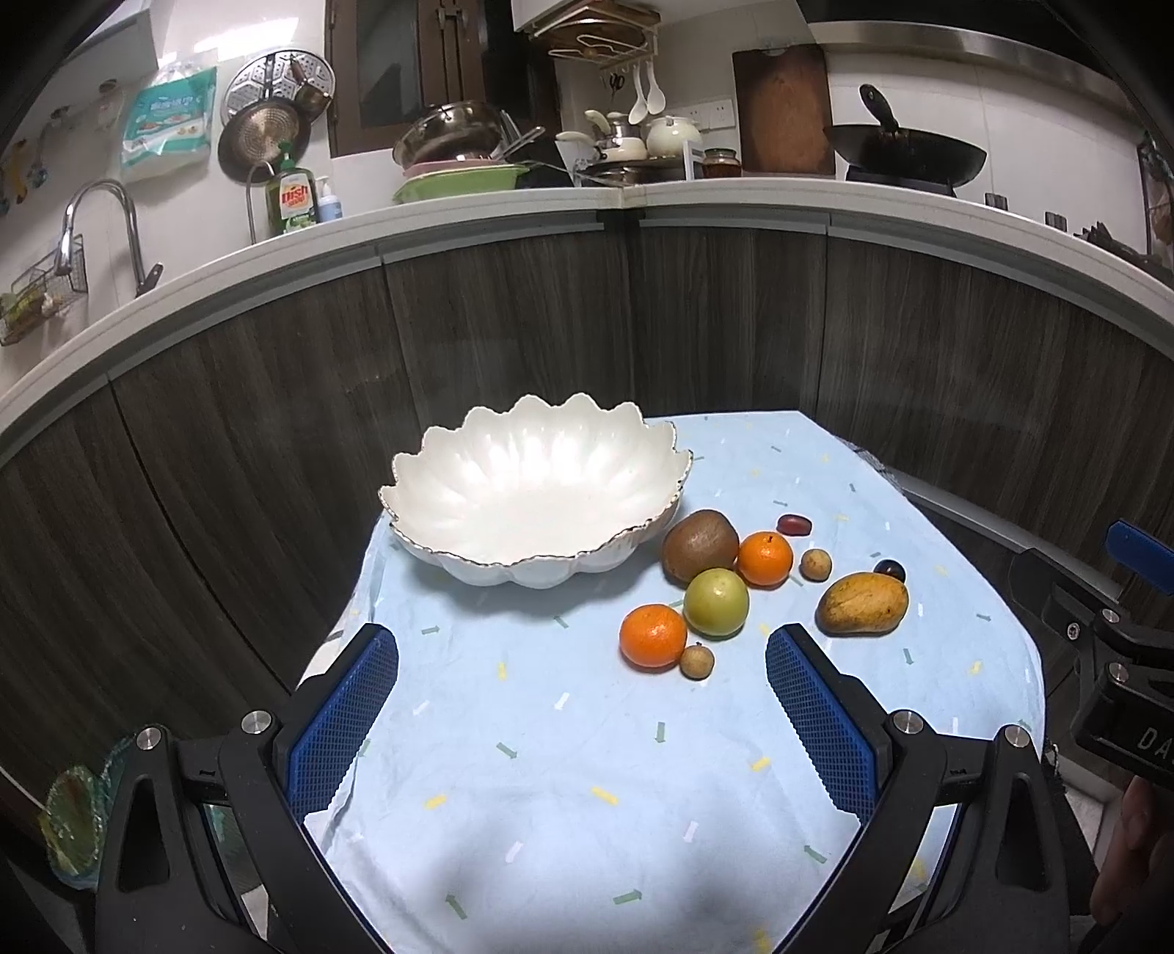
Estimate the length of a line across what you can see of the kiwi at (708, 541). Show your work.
Physical size ≈ 6.4 cm
Edges: (661, 559), (736, 532)
Size in the image = √((736 - 661)² + (559 - 532)²) = 80 px
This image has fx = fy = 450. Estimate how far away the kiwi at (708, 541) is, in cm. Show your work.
Distance from the camera = focal length · physical size / size in the image = 450 · 6.4 / 80 = 36.0 cm
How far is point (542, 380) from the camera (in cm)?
74.5
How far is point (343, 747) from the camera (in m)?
0.074
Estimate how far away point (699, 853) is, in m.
0.179
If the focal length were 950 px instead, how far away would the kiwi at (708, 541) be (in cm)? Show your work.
Distance from the camera = focal length · physical size / size in the image = 950 · 6.4 / 80 = 76.0 cm
